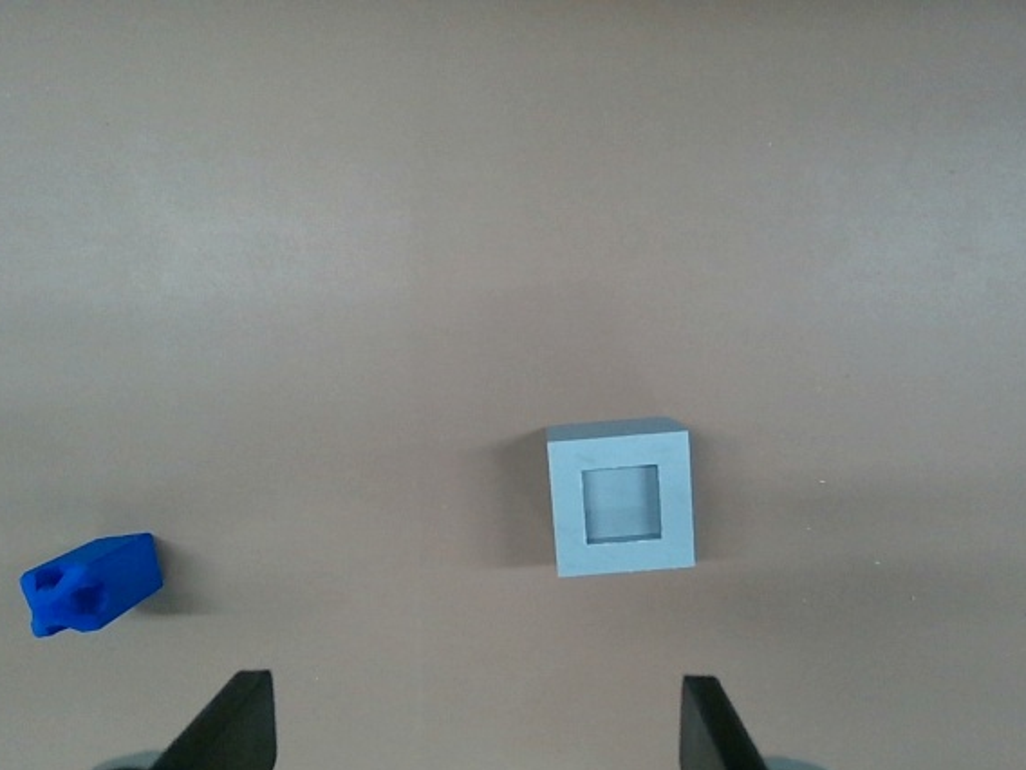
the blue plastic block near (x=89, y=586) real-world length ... 91 millimeters.
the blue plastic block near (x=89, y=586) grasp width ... 56 millimeters.
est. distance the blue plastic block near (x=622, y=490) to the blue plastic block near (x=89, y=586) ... 363 millimeters.
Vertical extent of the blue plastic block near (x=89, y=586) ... 90 millimeters.
